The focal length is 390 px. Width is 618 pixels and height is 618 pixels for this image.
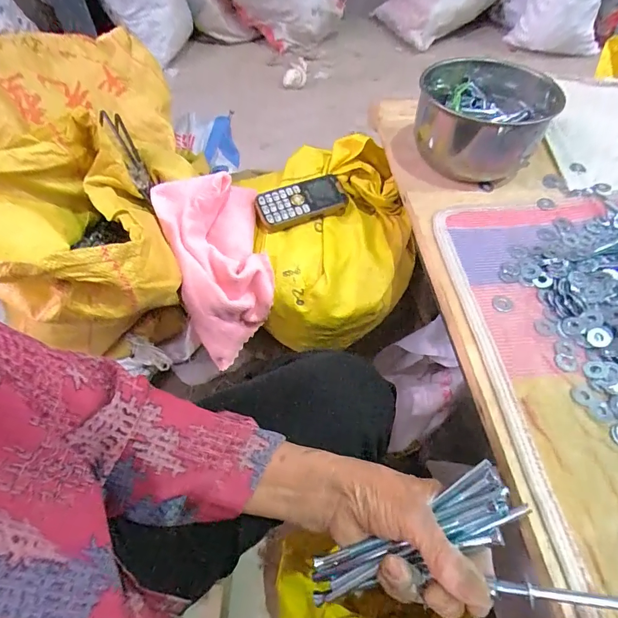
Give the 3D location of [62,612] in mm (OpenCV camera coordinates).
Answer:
(-142, 175, 225)

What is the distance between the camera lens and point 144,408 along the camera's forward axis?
1.089ft

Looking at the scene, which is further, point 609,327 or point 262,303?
point 262,303

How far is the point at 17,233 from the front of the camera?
39.3 centimetres

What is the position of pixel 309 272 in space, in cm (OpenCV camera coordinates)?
(0.0, -4.8, 51.4)

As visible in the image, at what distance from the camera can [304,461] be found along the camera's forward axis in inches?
12.00

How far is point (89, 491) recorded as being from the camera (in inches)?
11.41

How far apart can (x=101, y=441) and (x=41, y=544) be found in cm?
9.3

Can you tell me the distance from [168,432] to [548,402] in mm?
320

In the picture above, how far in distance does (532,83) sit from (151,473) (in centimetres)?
62.3

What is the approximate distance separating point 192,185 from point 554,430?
0.472 m

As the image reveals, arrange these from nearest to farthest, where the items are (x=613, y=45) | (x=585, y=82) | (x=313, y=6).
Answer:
1. (x=585, y=82)
2. (x=613, y=45)
3. (x=313, y=6)

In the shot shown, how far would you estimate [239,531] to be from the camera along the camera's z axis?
1.306 ft

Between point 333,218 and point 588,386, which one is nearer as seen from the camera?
point 588,386

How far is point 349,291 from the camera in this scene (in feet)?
1.687

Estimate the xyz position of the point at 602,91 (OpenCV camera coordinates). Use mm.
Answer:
(507, -376, 676)

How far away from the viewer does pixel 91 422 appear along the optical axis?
293mm

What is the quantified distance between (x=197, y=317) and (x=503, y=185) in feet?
1.403

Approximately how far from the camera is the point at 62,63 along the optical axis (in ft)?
2.061

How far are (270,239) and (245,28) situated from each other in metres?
1.537

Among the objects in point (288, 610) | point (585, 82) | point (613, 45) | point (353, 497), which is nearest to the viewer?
point (353, 497)

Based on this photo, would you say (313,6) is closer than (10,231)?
No

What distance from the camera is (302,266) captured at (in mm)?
516
